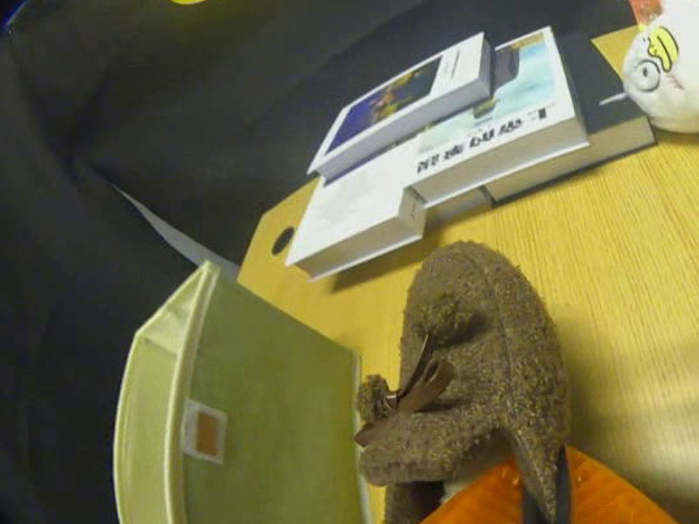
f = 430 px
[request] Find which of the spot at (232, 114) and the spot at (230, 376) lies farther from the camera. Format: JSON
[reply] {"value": "spot at (232, 114)"}
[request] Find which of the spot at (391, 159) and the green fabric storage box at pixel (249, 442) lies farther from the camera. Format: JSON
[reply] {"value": "spot at (391, 159)"}
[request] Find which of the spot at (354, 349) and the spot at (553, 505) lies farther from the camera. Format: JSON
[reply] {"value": "spot at (354, 349)"}
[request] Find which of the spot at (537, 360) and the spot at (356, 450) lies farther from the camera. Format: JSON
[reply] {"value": "spot at (356, 450)"}
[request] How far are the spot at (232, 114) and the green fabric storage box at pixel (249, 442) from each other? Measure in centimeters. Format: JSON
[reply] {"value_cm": 72.6}
